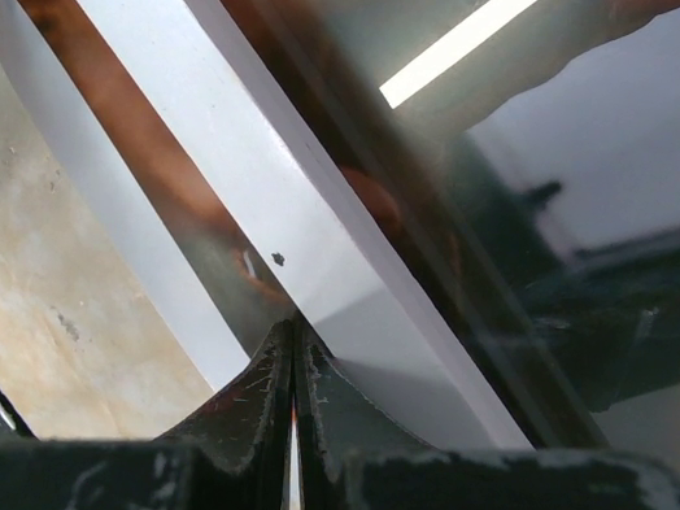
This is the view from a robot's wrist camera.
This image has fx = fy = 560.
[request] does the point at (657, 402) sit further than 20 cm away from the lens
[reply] no
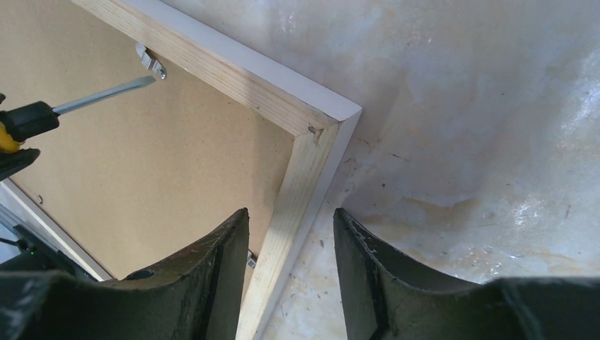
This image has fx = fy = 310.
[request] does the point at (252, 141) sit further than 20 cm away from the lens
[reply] no
